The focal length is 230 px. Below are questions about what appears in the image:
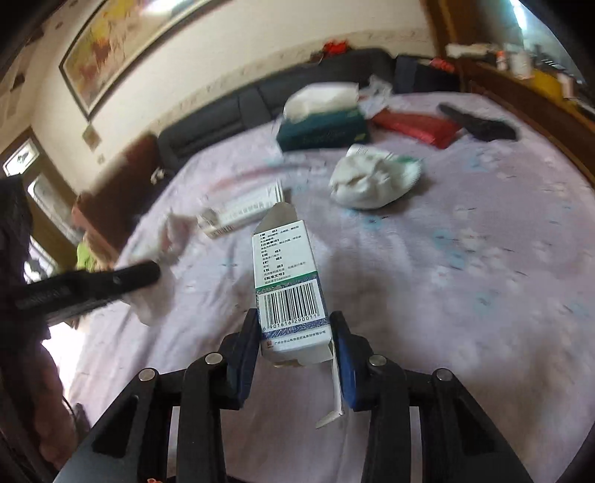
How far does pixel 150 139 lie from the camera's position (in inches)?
59.24

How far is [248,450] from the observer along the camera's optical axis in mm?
118

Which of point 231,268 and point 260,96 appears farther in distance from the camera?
point 260,96

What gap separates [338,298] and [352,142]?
0.821 feet

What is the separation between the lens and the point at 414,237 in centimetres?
18.1

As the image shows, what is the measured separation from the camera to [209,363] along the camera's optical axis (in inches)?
2.85

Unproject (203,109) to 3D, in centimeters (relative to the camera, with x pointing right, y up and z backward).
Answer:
(-63.6, 105.5, -128.2)

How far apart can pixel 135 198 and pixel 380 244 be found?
1.85 metres

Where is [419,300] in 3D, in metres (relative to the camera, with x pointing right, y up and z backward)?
(0.093, -0.032, -0.147)

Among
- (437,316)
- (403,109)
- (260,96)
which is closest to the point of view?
(437,316)

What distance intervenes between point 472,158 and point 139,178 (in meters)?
1.98

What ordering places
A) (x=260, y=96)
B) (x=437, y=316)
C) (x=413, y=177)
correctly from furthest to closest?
(x=260, y=96)
(x=413, y=177)
(x=437, y=316)

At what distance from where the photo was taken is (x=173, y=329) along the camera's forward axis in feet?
0.70

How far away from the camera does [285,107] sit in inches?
13.08

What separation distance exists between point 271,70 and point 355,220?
154.7cm

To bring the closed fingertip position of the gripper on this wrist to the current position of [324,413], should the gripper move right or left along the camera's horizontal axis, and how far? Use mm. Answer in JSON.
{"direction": "right", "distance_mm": 19}

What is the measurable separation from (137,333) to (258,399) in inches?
7.67

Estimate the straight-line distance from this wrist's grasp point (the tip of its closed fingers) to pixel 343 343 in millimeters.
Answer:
49

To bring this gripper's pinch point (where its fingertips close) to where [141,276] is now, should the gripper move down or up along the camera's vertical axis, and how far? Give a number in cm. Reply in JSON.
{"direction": "up", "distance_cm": 2.3}

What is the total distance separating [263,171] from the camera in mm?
341

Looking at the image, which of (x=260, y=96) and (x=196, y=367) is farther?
(x=260, y=96)

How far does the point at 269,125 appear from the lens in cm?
54.6

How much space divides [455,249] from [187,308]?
0.27 metres

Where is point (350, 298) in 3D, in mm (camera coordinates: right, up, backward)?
(44, -32, -170)

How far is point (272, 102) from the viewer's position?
1.13 metres

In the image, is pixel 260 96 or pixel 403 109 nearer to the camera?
pixel 403 109

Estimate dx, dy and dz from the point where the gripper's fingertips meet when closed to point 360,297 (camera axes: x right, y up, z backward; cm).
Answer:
(5.1, 0.6, -3.9)
